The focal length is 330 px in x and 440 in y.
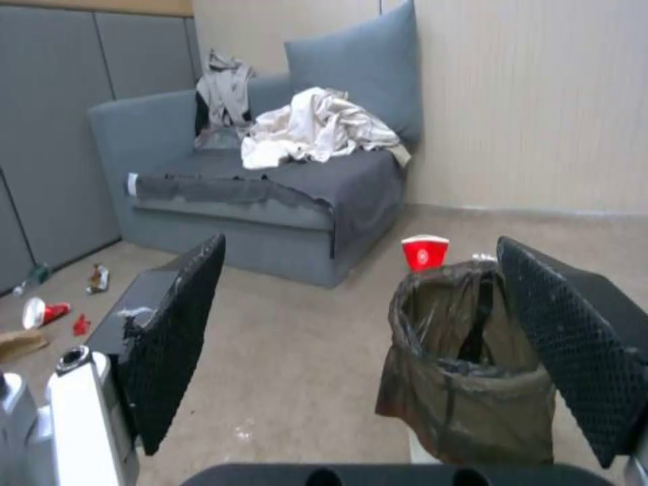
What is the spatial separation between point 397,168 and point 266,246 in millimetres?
608

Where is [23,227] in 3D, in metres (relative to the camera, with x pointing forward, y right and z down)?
(1.461, -1.340, -0.074)

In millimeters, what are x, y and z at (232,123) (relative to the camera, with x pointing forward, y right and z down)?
(1893, -527, -538)

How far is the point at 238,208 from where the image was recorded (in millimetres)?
1239

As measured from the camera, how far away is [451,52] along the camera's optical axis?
4.798 feet

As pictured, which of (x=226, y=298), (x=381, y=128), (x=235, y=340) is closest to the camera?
(x=235, y=340)

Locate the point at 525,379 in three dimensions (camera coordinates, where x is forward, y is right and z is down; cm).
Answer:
(39.2, 23.6, 11.5)

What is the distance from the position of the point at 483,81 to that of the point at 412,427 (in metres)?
1.321

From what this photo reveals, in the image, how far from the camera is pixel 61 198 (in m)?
1.565

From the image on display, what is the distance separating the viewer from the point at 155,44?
1866 millimetres

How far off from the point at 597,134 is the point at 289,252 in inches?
49.74

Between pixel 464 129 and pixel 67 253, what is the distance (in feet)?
6.426

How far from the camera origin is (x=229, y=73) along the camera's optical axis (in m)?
1.879

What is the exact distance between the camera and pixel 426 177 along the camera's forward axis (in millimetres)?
1660

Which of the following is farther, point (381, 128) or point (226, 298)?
point (381, 128)

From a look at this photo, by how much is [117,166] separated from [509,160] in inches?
72.66

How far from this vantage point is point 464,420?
0.423 meters

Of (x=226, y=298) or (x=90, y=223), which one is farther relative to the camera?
(x=90, y=223)

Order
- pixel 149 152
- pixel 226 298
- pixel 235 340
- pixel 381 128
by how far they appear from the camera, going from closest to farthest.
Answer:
1. pixel 235 340
2. pixel 226 298
3. pixel 381 128
4. pixel 149 152

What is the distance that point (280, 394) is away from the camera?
2.591 feet

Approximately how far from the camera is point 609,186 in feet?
4.421

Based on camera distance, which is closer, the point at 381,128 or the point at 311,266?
the point at 311,266

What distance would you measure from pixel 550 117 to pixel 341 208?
988mm
